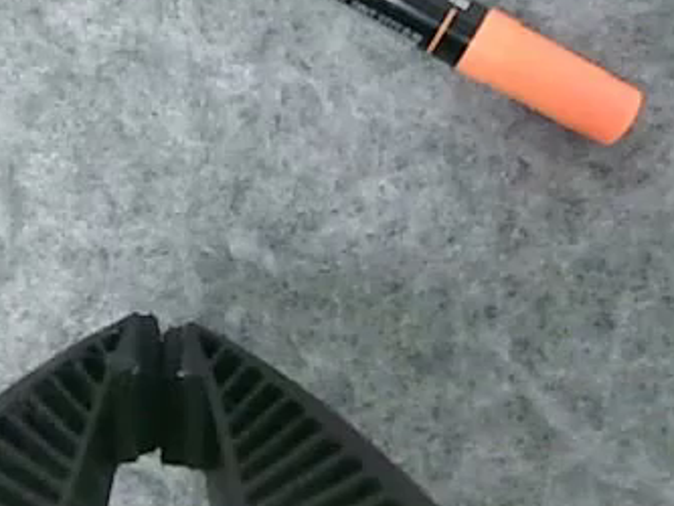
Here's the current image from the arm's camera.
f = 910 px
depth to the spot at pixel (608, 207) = 14.0 cm
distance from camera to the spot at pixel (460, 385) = 13.7 cm
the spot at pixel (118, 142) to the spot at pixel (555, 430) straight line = 7.7 cm
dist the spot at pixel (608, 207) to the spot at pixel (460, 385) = 3.4 cm
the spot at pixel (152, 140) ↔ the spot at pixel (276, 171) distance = 2.0 cm
